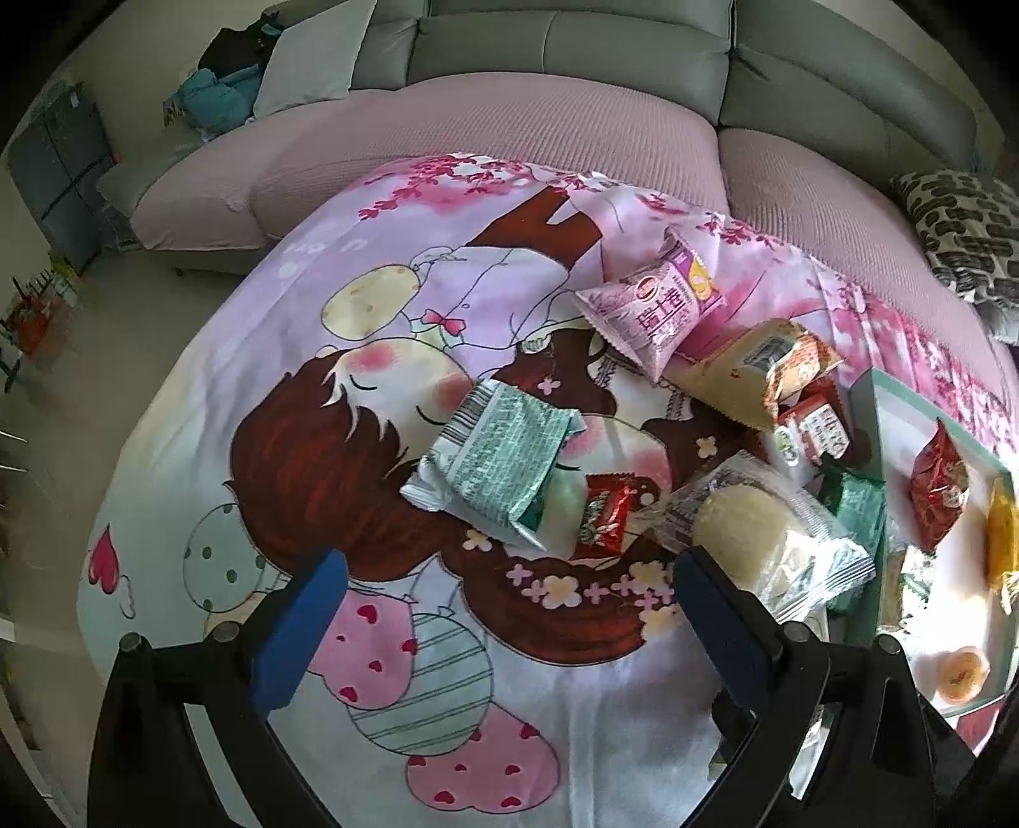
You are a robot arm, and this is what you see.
Quick check: width of the red packet seen at (610, 493) (mm)? Roughly is fine. Format: JSON

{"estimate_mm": 19}

